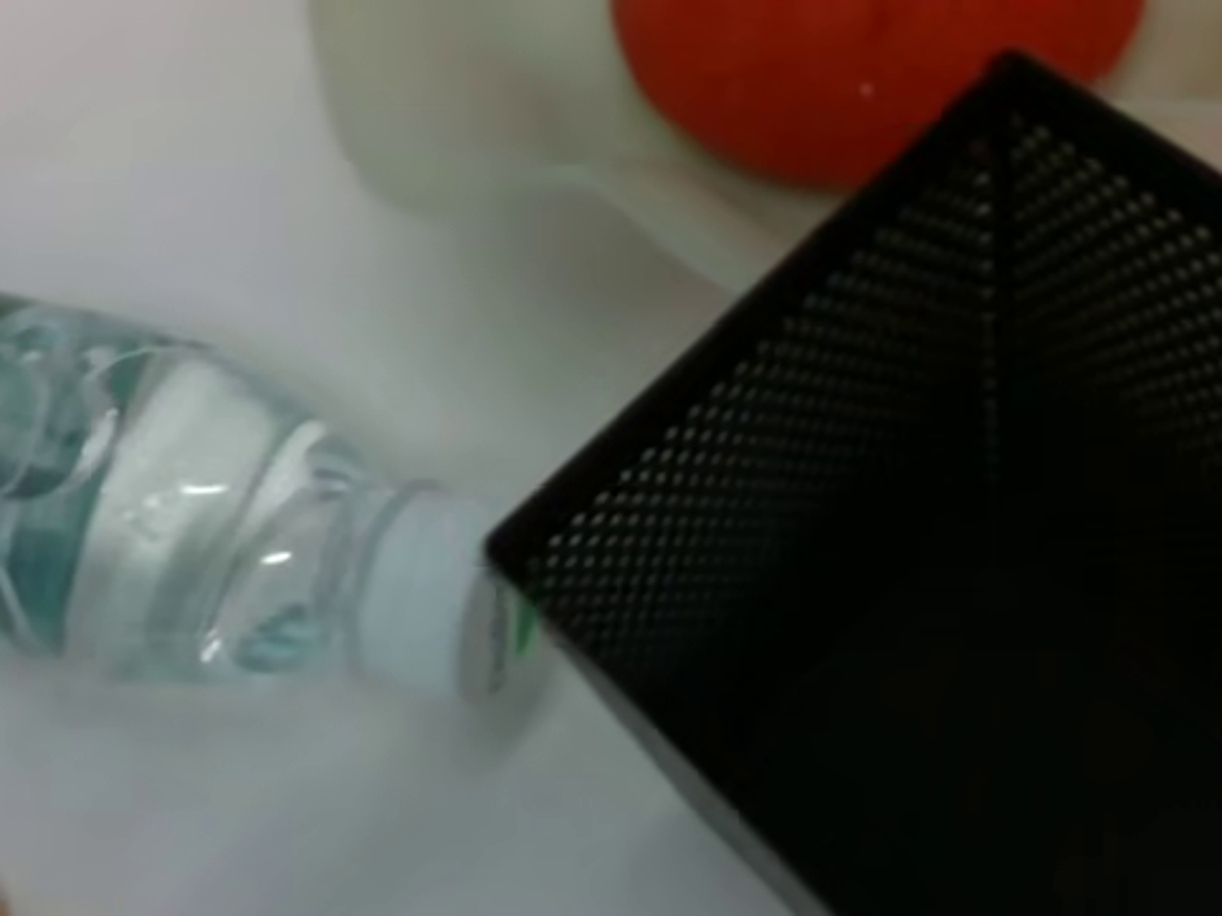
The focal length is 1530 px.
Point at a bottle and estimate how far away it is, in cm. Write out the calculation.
Position in the image: (69, 479)
Endpoints: (42, 650), (135, 324)
Size in pixels = √((135 - 42)² + (650 - 324)²) = 339 px
Real size ≈ 5.6 cm
Distance = focal length × real size / size in pixels = 1530 × 5.6 / 339 = 25.3 cm
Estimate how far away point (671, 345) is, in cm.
27.9
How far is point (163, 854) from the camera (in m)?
0.27
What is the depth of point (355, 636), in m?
0.23
